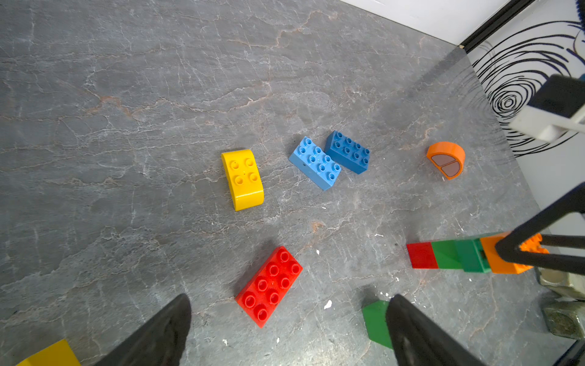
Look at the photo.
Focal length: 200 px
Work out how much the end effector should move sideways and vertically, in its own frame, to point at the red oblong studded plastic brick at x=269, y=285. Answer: Left: 2.0 cm, then down: 7.9 cm
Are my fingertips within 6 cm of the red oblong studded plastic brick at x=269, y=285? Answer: No
